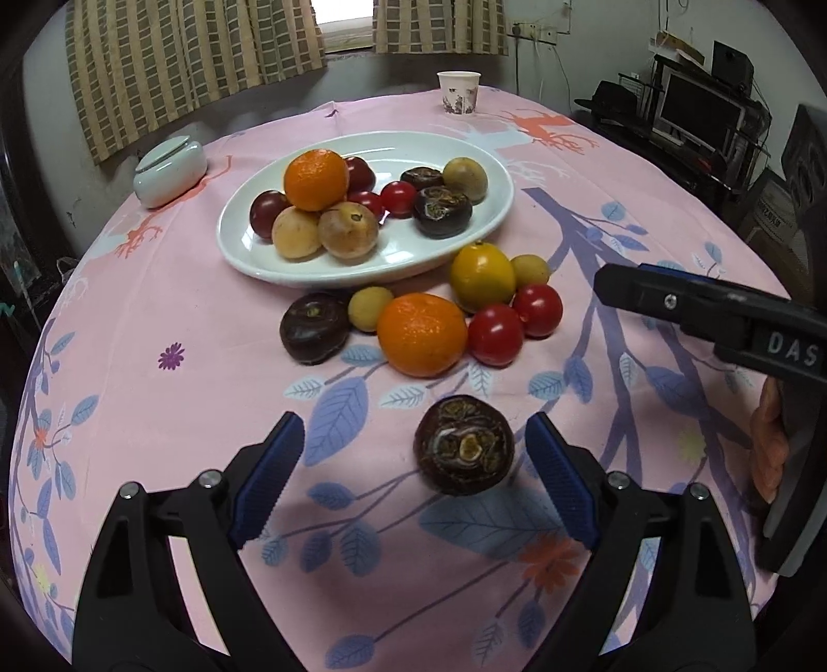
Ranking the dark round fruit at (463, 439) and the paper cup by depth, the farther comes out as the paper cup.
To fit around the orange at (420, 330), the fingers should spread 4.3 cm.
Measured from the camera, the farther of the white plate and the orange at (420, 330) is the white plate.
